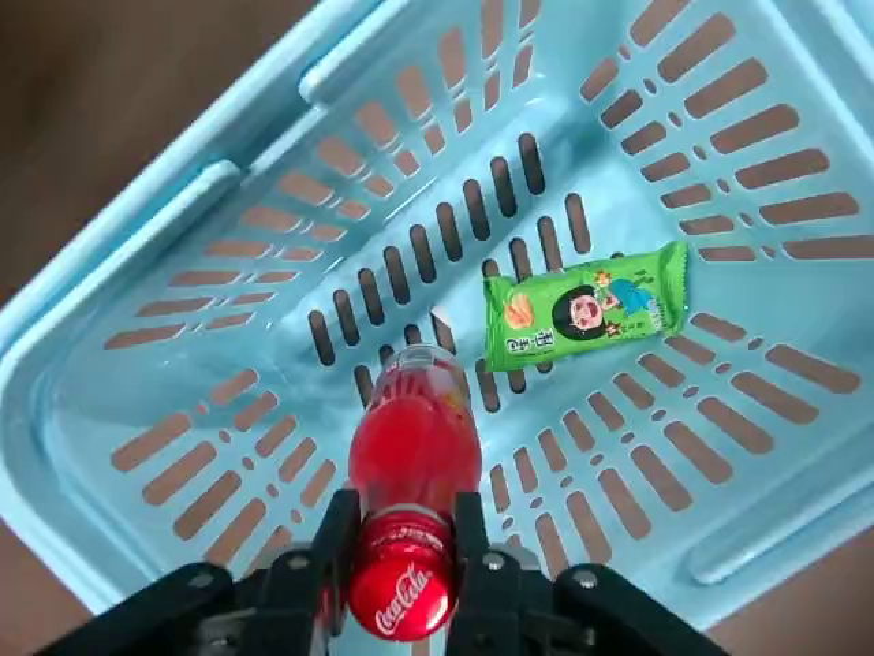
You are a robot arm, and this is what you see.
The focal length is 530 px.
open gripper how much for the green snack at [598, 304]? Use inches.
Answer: Around 1.9 inches
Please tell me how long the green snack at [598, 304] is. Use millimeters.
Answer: Around 118 millimeters
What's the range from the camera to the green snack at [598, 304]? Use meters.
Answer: Around 0.309 meters
